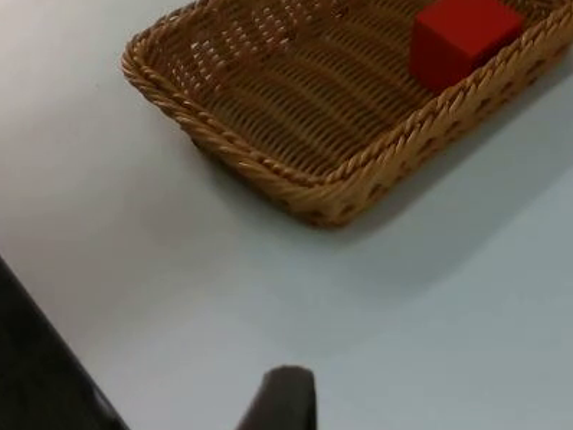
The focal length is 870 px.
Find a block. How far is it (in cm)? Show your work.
Position in the image: (467, 26)
Edges: (409, 68), (500, 2)
Size in the image = √((500 - 409)² + (68 - 2)²) = 112 px
True size ≈ 6.8 cm
Depth = focal length × true size / size in the image = 870 × 6.8 / 112 = 52.8 cm
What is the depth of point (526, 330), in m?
0.446
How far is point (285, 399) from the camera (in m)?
0.103
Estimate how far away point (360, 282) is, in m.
0.472
